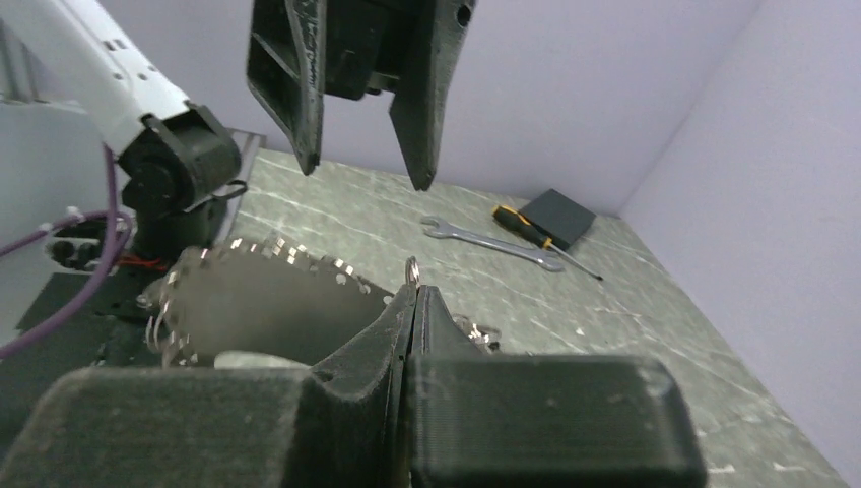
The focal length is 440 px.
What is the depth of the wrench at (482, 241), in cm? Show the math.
Real size ≈ 22.4 cm
Endpoints: (422, 223), (562, 266)
Size in pixels = √((562 - 422)² + (266 - 223)²) = 146 px
Distance = focal length × real size / size in pixels = 440 × 22.4 / 146 = 67.5 cm
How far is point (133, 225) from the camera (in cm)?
43.5
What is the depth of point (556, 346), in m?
0.532
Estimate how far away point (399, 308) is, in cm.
11.9
